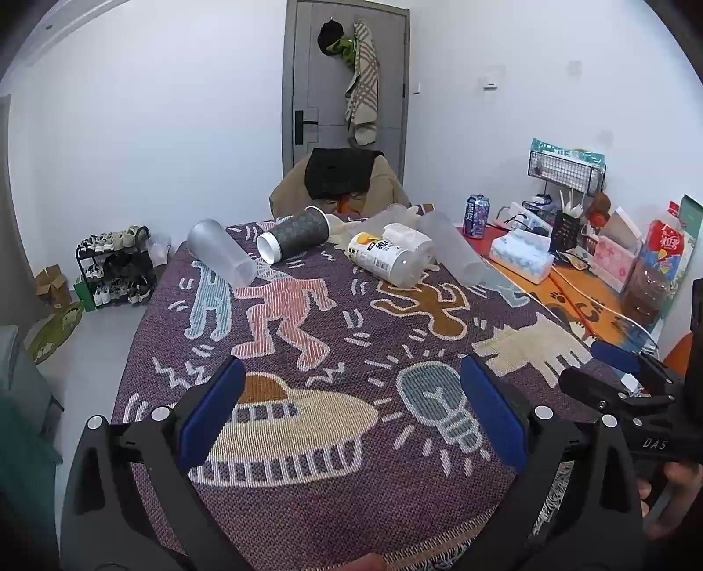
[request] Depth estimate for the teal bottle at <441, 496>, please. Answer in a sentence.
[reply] I don't see any teal bottle in this image.
[request] is the dark patterned paper cup thinner than 13 cm across
[reply] Yes
[request] Locate a patterned purple cloth with one point.
[reply] <308, 496>
